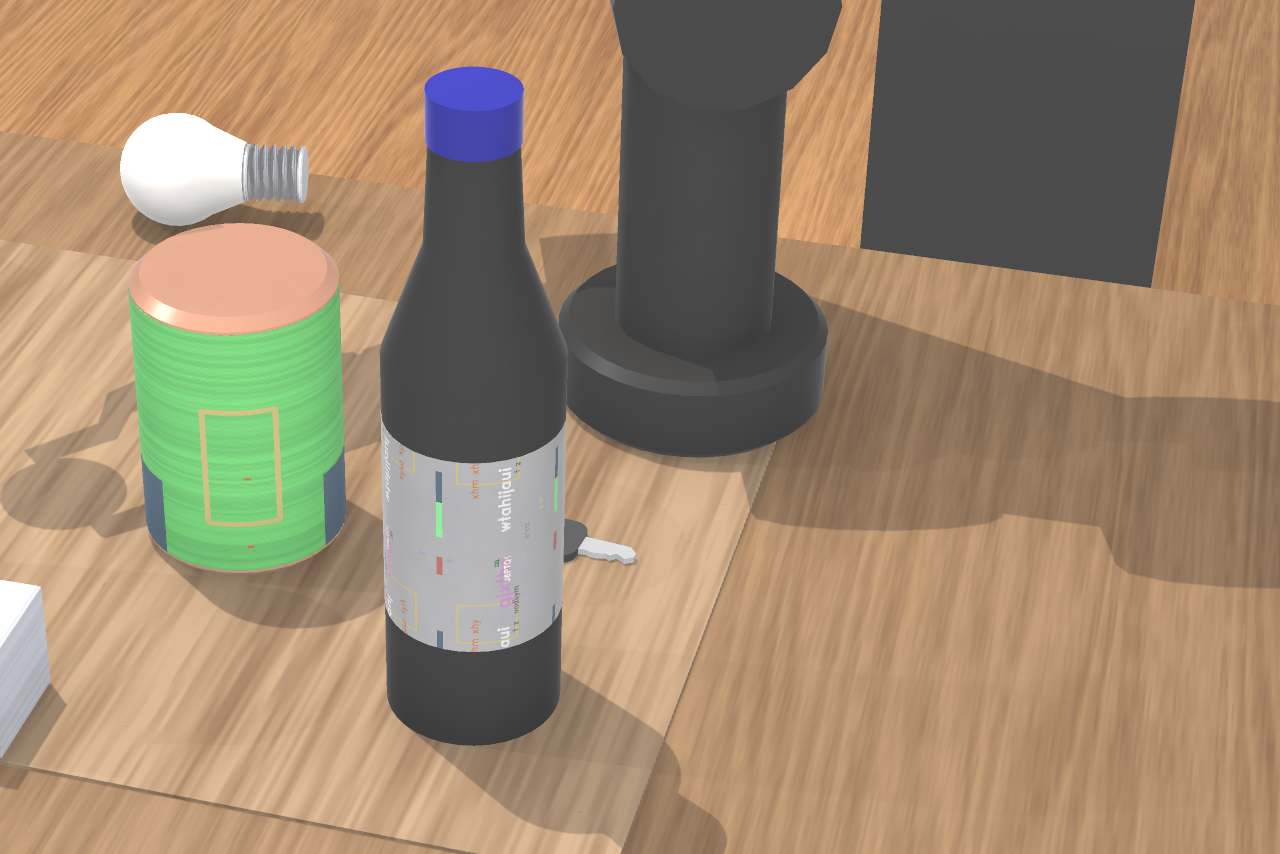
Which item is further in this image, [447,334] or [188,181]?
[188,181]

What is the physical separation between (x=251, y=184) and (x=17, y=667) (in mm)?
348

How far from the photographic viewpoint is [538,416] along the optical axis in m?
0.883

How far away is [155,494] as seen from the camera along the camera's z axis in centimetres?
101.4

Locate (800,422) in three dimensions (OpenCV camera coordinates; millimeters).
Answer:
(64, -2, 1107)

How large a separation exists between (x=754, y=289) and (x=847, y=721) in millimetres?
198

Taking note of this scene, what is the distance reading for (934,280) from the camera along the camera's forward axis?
1.220 metres

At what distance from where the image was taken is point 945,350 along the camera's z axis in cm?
117.1

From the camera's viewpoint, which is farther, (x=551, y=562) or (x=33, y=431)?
(x=33, y=431)

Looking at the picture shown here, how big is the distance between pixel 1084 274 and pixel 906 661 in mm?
1349

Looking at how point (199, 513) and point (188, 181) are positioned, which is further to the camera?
point (188, 181)

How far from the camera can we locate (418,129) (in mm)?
3005

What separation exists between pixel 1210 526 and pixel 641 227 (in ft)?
0.806

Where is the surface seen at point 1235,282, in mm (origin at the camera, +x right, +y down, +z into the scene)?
(593, -144, 2787)

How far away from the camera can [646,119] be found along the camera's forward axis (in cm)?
104.6

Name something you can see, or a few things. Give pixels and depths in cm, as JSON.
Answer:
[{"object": "bottle", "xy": [473, 439], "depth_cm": 87.6}]

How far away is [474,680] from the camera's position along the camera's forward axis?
0.929m

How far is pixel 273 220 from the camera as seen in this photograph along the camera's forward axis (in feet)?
4.085
